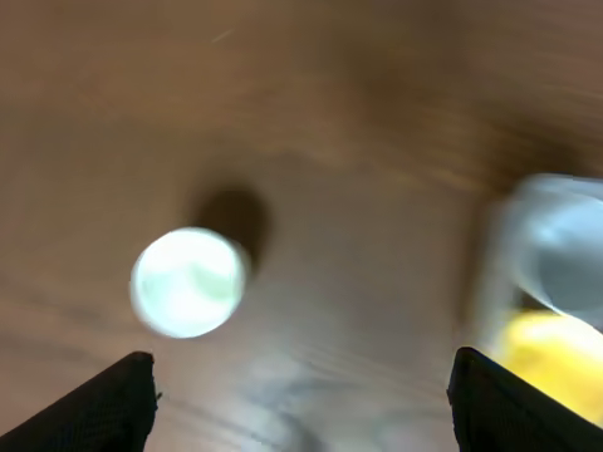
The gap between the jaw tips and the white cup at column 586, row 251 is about 28.9 cm.
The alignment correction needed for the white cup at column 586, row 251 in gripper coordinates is 21.0 cm to the right and 7.3 cm down.
